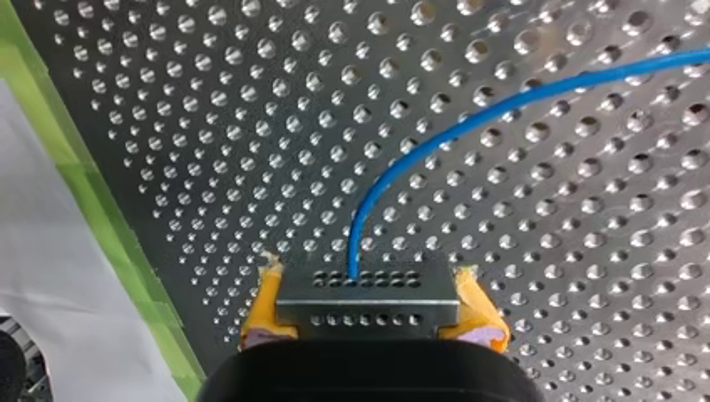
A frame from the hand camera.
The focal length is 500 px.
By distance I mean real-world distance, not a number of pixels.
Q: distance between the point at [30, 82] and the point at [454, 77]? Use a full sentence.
The segment joining the point at [30, 82] and the point at [454, 77] has a length of 10.4 inches.

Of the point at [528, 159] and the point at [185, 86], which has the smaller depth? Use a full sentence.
Depth-wise, of the point at [528, 159] and the point at [185, 86], the nearer is the point at [528, 159].

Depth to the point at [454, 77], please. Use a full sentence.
Judging by eye, the point at [454, 77] is 8.9 inches from the camera.

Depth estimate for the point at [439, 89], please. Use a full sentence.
Seen from the camera, the point at [439, 89] lies at a depth of 9.1 inches.

